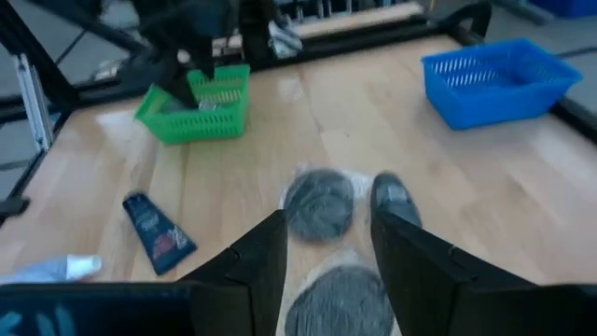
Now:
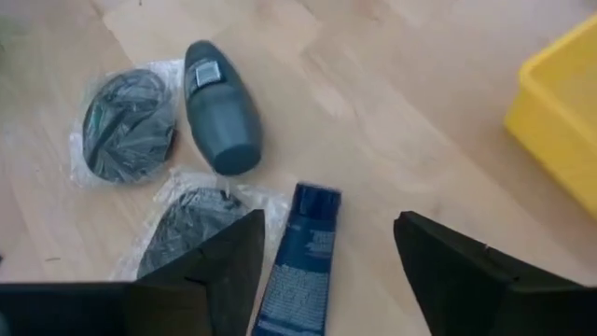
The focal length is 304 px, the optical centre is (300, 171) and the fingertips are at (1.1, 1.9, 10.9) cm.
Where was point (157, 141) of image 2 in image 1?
[338, 221]
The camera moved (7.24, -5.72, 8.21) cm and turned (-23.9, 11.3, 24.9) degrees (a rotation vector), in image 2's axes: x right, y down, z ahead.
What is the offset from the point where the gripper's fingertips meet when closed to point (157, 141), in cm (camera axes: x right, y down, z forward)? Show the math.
Match in image 1: (338, 221)
Lens distortion: small
Corrected for the turn = (338, 221) rotated by (23.9, -11.3, -24.9) degrees = (269, 88)
Parallax in x = 269 - 157 = 112 px
Pixels from centre = 269 - 300 = -31 px
Depth = (focal length × move right - pixels from centre × move ahead) / parallax = (304 × 7.24 - (-31) × 8.21) / 112 = (2200.96 - (-254.51)) / 112 = 2455.47 / 112 = 21.9 cm
Right of the camera ≈ -10.5 cm
Down from the camera ≈ -2.2 cm
Offset = (right, down, depth) - fingertips = (-10.5, -2.2, 21.9) - (1.1, 1.9, 10.9) = (-11.6, -4.1, 11.0) cm
Between the fingers? no
